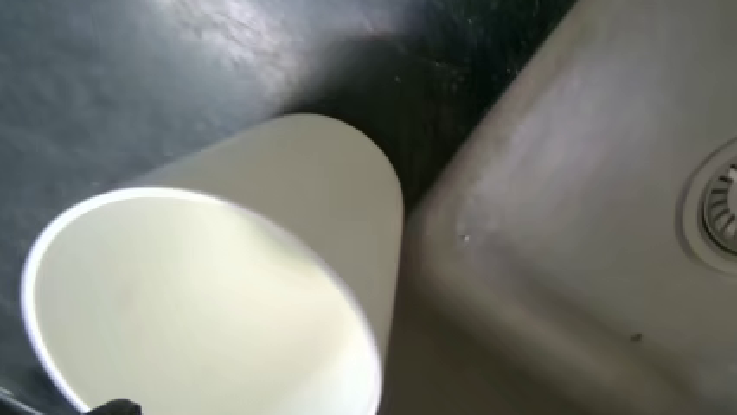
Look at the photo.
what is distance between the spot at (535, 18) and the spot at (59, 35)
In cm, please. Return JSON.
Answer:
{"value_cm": 14.1}
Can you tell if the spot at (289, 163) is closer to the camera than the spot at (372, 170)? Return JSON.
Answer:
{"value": true}
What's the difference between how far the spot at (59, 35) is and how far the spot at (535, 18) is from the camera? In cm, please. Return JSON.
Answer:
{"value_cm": 2.8}
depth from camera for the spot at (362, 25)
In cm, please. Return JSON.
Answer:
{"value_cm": 16.3}
